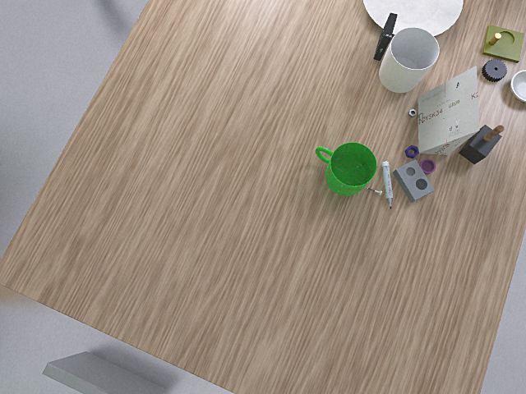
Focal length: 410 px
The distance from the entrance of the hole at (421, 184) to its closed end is 0.02m.
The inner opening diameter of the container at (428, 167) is 0.03m.
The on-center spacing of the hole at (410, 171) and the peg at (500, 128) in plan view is 0.18m.
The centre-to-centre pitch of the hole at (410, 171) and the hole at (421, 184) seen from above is 0.04m.
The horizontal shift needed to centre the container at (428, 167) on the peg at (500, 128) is 0.13m.
